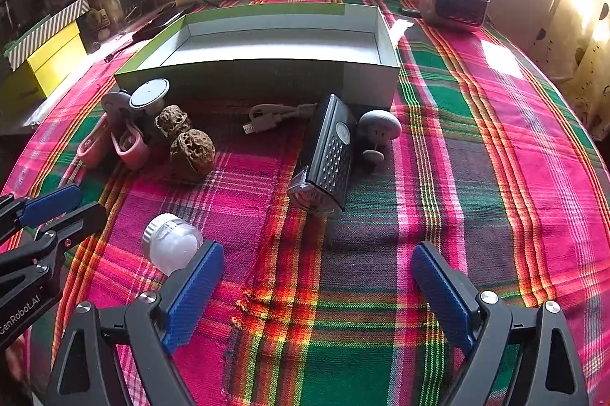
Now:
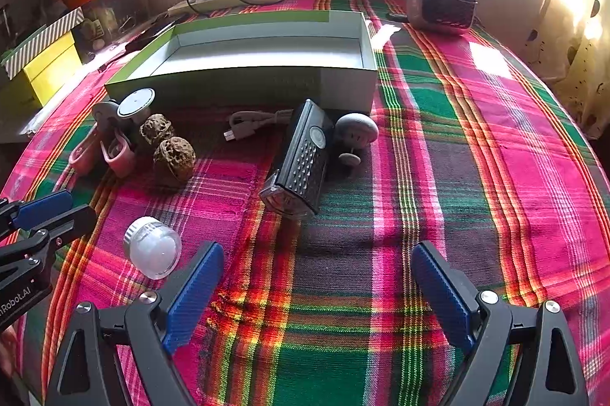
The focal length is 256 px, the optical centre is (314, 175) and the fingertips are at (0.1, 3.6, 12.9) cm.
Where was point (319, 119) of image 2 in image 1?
[344, 115]
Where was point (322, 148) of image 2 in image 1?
[347, 144]
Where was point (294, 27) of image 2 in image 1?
[309, 20]
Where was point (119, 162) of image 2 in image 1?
[132, 155]
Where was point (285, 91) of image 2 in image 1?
[303, 84]
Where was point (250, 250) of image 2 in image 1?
[275, 247]
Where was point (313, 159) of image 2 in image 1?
[341, 156]
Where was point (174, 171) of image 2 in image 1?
[193, 165]
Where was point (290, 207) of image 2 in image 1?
[315, 203]
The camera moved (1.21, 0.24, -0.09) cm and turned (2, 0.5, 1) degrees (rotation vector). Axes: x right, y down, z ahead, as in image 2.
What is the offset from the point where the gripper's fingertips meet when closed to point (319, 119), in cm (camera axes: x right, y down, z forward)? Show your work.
In image 1: (344, 115)
Lens distortion: small
Without the rotation = (344, 115) rotated by (-2, -0.5, -1) degrees = (341, 124)
Disparity in x = 341 − 319 = 22 px
Pixels from centre = 341 − 314 = 27 px
Depth = (focal length × move right − pixels from centre × move ahead) ÷ disparity = (256 × 1.21 − 27 × (-0.09)) ÷ 22 = (309.76 − (-2.43)) ÷ 22 = 312.19 ÷ 22 = 14.2 cm
Right of the camera = (x − centre x) × depth ÷ focal length = (319 − 314) × 14.2 ÷ 256 = 0.3 cm
Down from the camera = (y − centre y) × depth ÷ focal length = (119 − 175) × 14.2 ÷ 256 = -3.1 cm
From the fingertips = (right, down, depth) − fingertips = (0.3, -3.1, 14.2) − (0.1, 3.6, 12.9) = (0.2, -6.7, 1.3) cm
Between the fingers? no
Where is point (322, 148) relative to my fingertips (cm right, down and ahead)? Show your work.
In image 1: (347, 144)
Lens distortion: small
Without the rotation = (347, 144) rotated by (-2, -0.5, -1) degrees = (344, 153)
Disparity in x = 344 − 322 = 22 px
Pixels from centre = 344 − 314 = 30 px
Depth = (focal length × move right − pixels from centre × move ahead) ÷ disparity = (256 × 1.21 − 30 × (-0.09)) ÷ 22 = (309.76 − (-2.7)) ÷ 22 = 312.46 ÷ 22 = 14.2 cm
Right of the camera = (x − centre x) × depth ÷ focal length = (322 − 314) × 14.2 ÷ 256 = 0.4 cm
Down from the camera = (y − centre y) × depth ÷ focal length = (148 − 175) × 14.2 ÷ 256 = -1.5 cm
From the fingertips = (right, down, depth) − fingertips = (0.4, -1.5, 14.2) − (0.1, 3.6, 12.9) = (0.3, -5.1, 1.3) cm
Between the fingers? no
